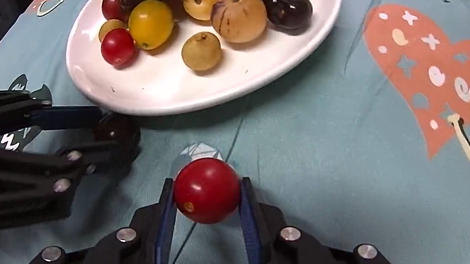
The white plate located at (167, 94) is fixed. To meet it, should the red cherry tomato located at (206, 199) go farther from the camera or closer to the camera? Reply with one of those two words.
farther
Is the red cherry tomato located at (206, 199) wider than 1.4 centimeters across? (Y/N)
Y
To bring the red cherry tomato located at (206, 199) to the dark purple fruit located at (110, 129), is the motion to the right or to the left in the image?
left
With the camera as the reference point, is the dark purple fruit located at (110, 129) closer or farther than the red cherry tomato located at (206, 199)?
farther
For moving the dark purple fruit located at (110, 129) to the red cherry tomato located at (206, 199), state the direction in the image: up or down.
down
In the image, is the red cherry tomato located at (206, 199) up or down from the white plate located at (167, 94)?
down
